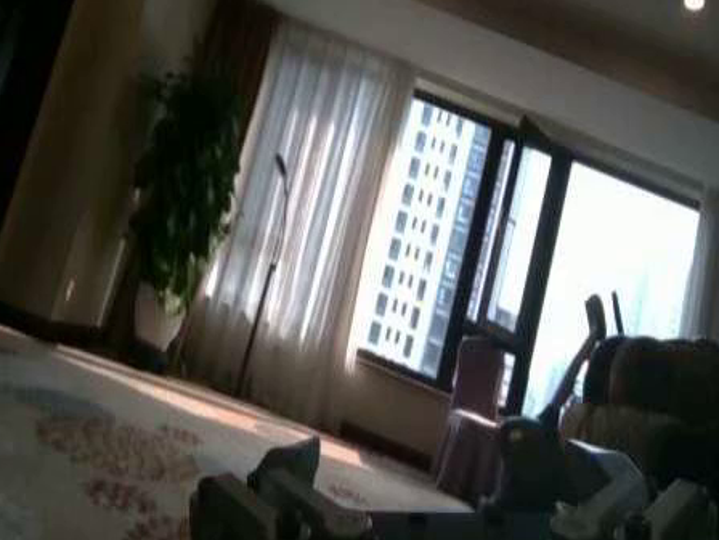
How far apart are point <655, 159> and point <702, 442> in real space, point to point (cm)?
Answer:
Best guess: 290 centimetres.
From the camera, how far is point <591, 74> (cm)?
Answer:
About 313 centimetres.
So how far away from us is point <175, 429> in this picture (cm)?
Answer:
The depth is 239 centimetres.
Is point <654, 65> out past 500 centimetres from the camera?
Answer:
No
